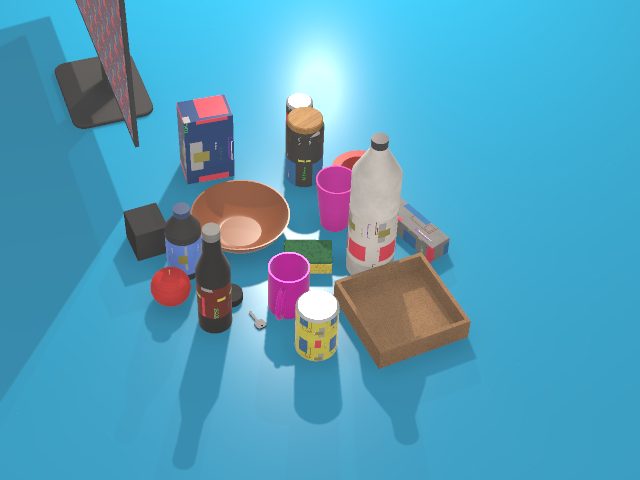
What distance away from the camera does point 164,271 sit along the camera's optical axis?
216.4 cm

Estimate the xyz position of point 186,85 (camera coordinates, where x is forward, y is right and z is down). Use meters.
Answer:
(2.627, -0.286, -0.331)

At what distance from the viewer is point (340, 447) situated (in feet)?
6.543

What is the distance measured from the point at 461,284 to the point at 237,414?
49.7cm

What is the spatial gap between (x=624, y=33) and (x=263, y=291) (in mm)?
1137

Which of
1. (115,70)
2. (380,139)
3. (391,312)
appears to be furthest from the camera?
(115,70)

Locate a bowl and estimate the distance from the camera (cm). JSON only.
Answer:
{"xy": [243, 214], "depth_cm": 235.4}

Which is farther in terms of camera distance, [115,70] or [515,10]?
[515,10]

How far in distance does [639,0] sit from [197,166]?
119.4 cm

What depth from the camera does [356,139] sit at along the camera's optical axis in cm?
252.2

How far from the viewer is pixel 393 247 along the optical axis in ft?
7.273

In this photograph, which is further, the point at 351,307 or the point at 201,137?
the point at 201,137

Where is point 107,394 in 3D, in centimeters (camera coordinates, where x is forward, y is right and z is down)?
(205.4, -35.6, 25.9)

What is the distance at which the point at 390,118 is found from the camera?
8.437 ft

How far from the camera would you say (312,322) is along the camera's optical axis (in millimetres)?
2039

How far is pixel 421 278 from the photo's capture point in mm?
2254

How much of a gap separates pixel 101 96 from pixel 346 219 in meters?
0.628

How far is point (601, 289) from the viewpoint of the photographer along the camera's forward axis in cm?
225.3
